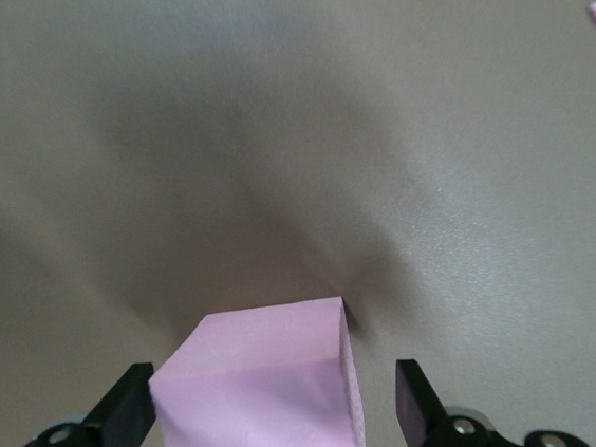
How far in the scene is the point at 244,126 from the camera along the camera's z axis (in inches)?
6.84

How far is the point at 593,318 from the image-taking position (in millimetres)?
172

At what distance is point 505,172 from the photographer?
0.545 feet

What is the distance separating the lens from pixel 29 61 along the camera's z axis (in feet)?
0.585

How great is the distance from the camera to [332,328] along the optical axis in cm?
14.4

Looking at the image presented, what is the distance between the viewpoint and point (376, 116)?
16.8 centimetres

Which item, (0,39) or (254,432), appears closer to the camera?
(254,432)

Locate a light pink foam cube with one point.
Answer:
(264, 395)

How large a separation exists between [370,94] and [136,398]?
0.141 m

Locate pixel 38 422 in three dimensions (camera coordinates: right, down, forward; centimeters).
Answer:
(-13.1, 10.0, 20.7)

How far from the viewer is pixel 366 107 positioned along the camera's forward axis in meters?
0.168

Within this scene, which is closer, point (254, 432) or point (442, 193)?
point (254, 432)

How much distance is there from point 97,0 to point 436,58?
0.472ft

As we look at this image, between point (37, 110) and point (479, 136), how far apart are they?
0.628 feet

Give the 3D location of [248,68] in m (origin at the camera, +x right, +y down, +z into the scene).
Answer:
(-0.020, -0.065, 0.170)

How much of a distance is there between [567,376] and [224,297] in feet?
0.512

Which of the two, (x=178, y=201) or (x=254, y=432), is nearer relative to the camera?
(x=254, y=432)

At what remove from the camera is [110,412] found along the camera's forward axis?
11.7cm
